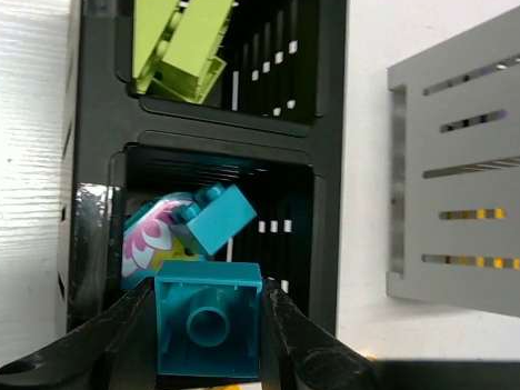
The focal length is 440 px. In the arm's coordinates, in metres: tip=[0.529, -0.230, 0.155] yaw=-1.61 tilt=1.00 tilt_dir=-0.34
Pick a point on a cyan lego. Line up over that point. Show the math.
Cyan lego: at (207, 330)
Where the gripper would land: (210, 288)
Offset right in the picture ≈ -0.007 m
Offset up in the picture ≈ -0.011 m
Picture right, in the arm's axes = (cos(yaw), sin(yaw)) = (cos(-1.61), sin(-1.61)) = (-0.039, -0.999)
Picture up, in the arm's axes = (-sin(yaw), cos(yaw)) = (0.999, -0.039)
Move = offset right × picture right + offset up × picture up = -0.007 × (-0.039, -0.999) + (-0.011) × (0.999, -0.039) = (-0.011, 0.007) m
Goal = tip + move = (0.529, -0.230) + (-0.011, 0.007) = (0.518, -0.223) m
Length of the move = √((-0.011)² + 0.007²) = 0.013 m
Lined up already (within 0.02 m)? 0.013 < 0.02, so yes
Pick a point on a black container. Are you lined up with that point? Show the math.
Black container: at (92, 169)
Where the gripper would land: (210, 288)
Offset right in the picture ≈ -0.040 m
Offset up in the picture ≈ 0.039 m
Picture right, in the arm's axes = (cos(yaw), sin(yaw)) = (cos(-1.61), sin(-1.61)) = (-0.039, -0.999)
Picture up, in the arm's axes = (-sin(yaw), cos(yaw)) = (0.999, -0.039)
Move = offset right × picture right + offset up × picture up = -0.040 × (-0.039, -0.999) + 0.039 × (0.999, -0.039) = (0.041, 0.038) m
Goal = tip + move = (0.529, -0.230) + (0.041, 0.038) = (0.570, -0.192) m
Length of the move = √(0.041² + 0.038²) = 0.056 m
Lined up (within 0.02 m)? 0.056 ≥ 0.02, so no
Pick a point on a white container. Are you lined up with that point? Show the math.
White container: at (500, 169)
Where the gripper would land: (210, 288)
Offset right in the picture ≈ 0.208 m
Offset up in the picture ≈ 0.067 m
Picture right, in the arm's axes = (cos(yaw), sin(yaw)) = (cos(-1.61), sin(-1.61)) = (-0.039, -0.999)
Picture up, in the arm's axes = (-sin(yaw), cos(yaw)) = (0.999, -0.039)
Move = offset right × picture right + offset up × picture up = 0.208 × (-0.039, -0.999) + 0.067 × (0.999, -0.039) = (0.059, -0.210) m
Goal = tip + move = (0.529, -0.230) + (0.059, -0.210) = (0.588, -0.440) m
Length of the move = √(0.059² + (-0.210)²) = 0.218 m
Lined up (within 0.02 m)? 0.218 ≥ 0.02, so no
